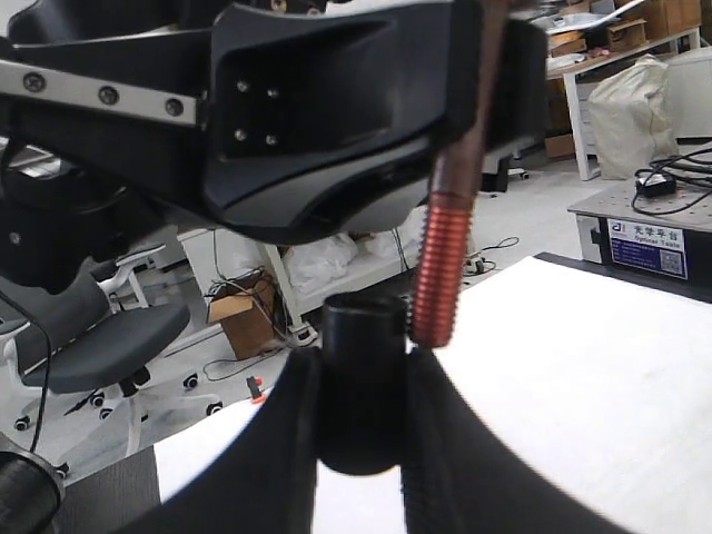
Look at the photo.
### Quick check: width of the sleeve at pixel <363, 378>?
1.6cm

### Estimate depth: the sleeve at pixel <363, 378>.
10.2cm

